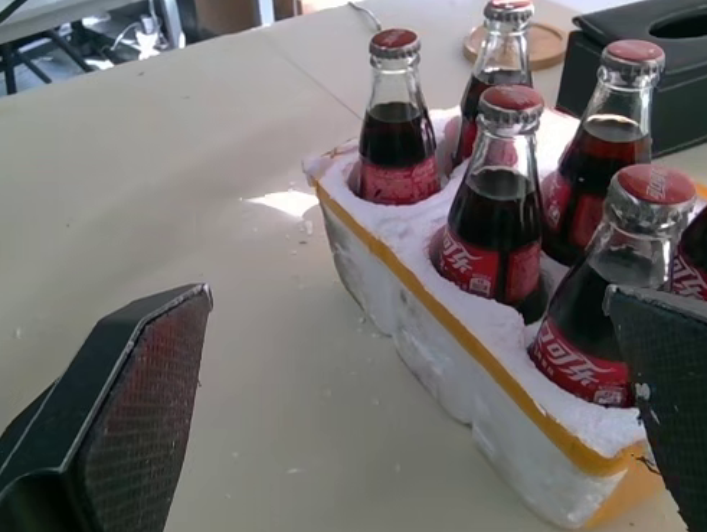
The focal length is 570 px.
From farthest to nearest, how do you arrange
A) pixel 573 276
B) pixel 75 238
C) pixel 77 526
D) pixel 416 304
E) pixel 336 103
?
pixel 336 103
pixel 75 238
pixel 416 304
pixel 573 276
pixel 77 526

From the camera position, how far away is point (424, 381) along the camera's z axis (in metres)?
0.35

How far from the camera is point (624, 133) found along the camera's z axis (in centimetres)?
29.0

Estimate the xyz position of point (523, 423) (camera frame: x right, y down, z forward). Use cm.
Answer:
(7.5, 7.0, 25.4)

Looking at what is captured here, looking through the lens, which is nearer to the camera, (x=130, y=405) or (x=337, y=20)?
(x=130, y=405)

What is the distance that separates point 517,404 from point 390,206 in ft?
0.44

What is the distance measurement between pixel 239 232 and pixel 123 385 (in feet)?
1.42

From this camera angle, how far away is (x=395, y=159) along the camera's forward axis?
1.079ft

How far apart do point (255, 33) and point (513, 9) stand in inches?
21.68

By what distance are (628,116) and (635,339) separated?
0.23 m

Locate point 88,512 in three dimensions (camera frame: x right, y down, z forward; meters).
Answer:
(-0.028, 0.026, 0.057)

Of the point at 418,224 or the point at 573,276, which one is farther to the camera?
the point at 418,224

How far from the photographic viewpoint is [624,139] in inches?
11.42

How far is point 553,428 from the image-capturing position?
231mm

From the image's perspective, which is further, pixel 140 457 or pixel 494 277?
pixel 494 277

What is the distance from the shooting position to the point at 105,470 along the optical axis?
60 millimetres

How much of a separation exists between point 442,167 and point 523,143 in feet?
0.38

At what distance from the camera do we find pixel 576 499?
25.4 centimetres

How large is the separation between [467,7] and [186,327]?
0.83 metres

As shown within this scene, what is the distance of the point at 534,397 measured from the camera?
9.34 inches

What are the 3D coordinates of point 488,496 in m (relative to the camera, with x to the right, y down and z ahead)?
(0.073, 0.124, 0.306)

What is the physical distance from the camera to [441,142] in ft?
1.23

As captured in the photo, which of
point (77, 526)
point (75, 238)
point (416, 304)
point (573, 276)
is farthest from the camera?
point (75, 238)
